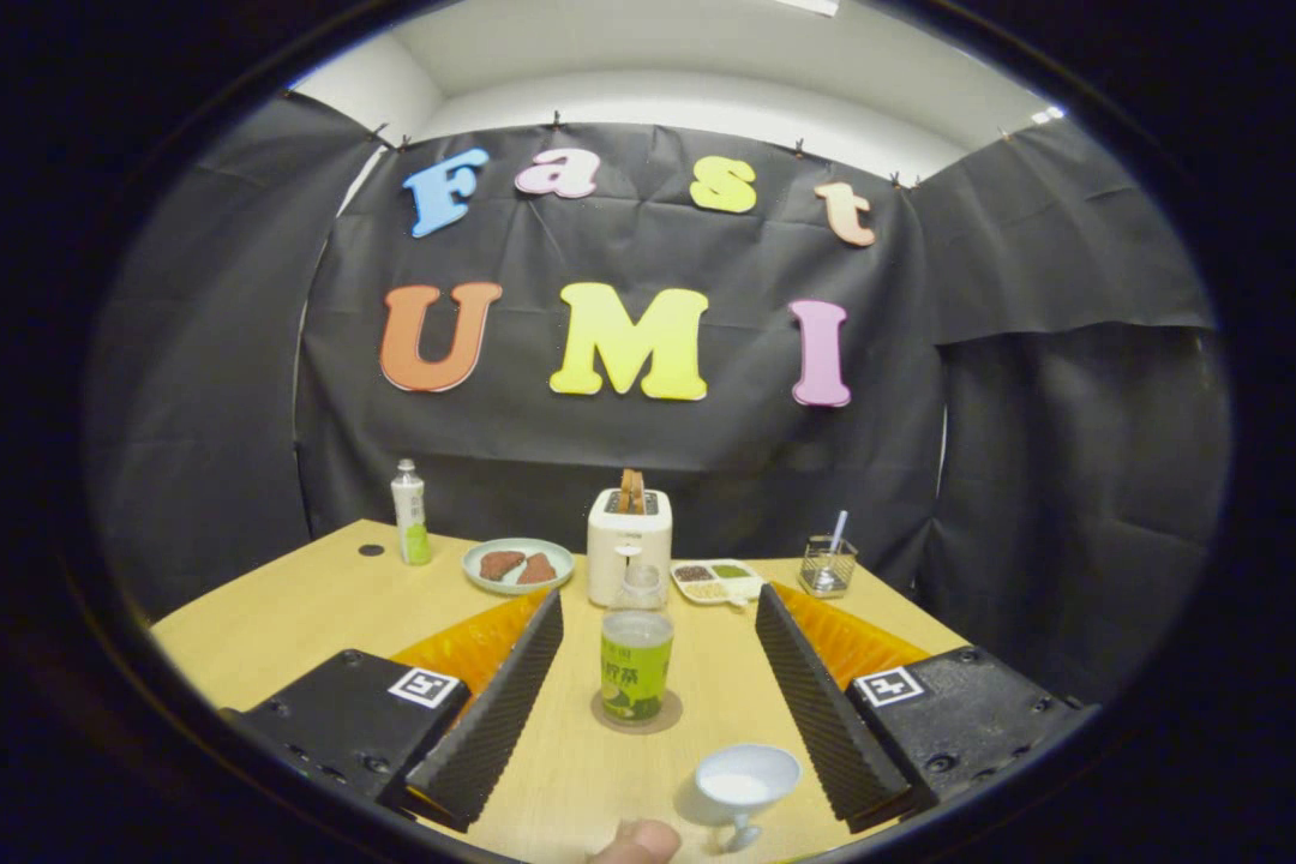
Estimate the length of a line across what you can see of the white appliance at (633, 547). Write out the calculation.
Physical size ~ 11.7 cm
Edges: (587, 547), (671, 547)
Size in the image = 671 - 587 = 84 px
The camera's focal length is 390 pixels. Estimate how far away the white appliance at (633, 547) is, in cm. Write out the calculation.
Distance = focal length * physical size / size in the image = 390 * 11.7 / 84 = 54.3 cm
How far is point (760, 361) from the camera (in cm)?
83.2
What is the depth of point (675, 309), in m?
0.825
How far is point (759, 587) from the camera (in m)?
0.585
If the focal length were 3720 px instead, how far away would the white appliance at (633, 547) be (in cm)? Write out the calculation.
Distance = focal length * physical size / size in the image = 3720 * 11.7 / 84 = 518.1 cm
